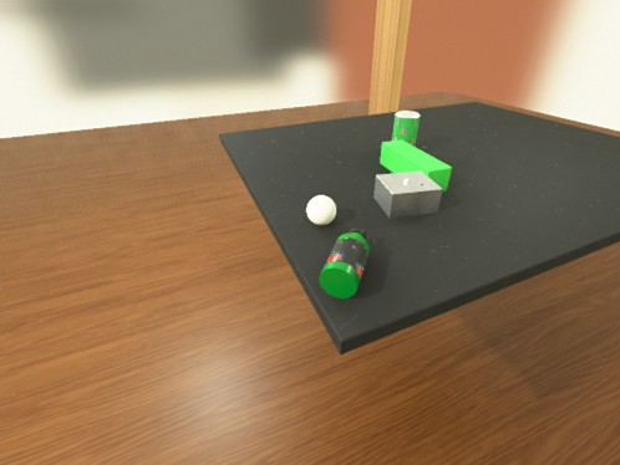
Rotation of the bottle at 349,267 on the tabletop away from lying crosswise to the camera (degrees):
70°
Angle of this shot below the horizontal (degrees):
34°
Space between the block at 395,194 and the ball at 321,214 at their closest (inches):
4.3 in
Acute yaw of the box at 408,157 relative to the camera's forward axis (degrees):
17°
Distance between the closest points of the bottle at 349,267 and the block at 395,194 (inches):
4.7 in
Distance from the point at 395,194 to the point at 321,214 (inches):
5.9 in
